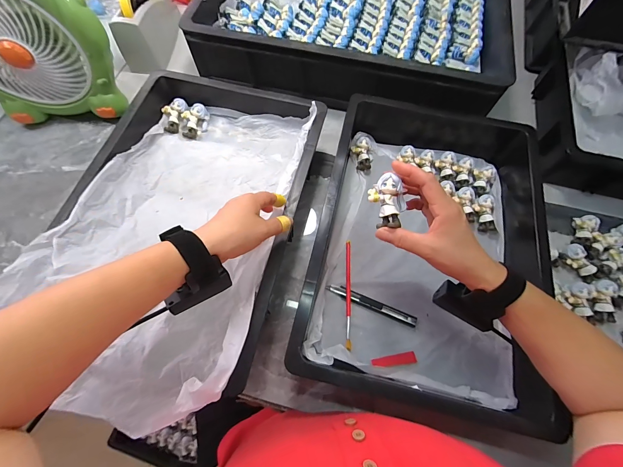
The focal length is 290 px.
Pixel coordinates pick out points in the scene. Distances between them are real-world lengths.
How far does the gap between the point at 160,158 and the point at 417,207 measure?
41.6 centimetres

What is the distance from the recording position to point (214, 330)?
1.104ft

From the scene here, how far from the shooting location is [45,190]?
0.507 m

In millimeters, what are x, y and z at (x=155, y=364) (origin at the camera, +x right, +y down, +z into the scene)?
(-169, 142, 310)

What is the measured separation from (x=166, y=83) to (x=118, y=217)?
0.255m

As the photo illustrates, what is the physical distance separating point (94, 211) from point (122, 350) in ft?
0.653

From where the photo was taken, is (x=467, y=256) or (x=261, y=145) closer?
(x=467, y=256)

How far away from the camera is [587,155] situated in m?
0.420

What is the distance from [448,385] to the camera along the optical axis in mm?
376

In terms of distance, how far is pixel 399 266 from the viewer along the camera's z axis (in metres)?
0.462

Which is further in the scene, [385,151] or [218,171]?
[385,151]

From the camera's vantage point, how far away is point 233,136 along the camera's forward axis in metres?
0.523

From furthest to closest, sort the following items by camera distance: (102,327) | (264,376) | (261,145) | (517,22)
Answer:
1. (517,22)
2. (261,145)
3. (264,376)
4. (102,327)

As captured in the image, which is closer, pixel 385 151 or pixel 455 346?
pixel 455 346

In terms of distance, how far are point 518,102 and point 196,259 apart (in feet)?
2.245

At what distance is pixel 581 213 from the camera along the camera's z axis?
466 millimetres

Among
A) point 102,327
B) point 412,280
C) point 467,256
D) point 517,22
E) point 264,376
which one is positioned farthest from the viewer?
point 517,22

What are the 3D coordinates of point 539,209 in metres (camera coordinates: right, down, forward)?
(0.315, -0.033, 0.395)

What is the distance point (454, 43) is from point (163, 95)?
21.85 inches

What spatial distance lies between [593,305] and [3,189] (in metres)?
0.966

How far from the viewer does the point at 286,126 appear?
20.10 inches

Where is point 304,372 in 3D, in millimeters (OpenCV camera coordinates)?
(-8, 156, 320)

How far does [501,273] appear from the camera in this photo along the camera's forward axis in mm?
295
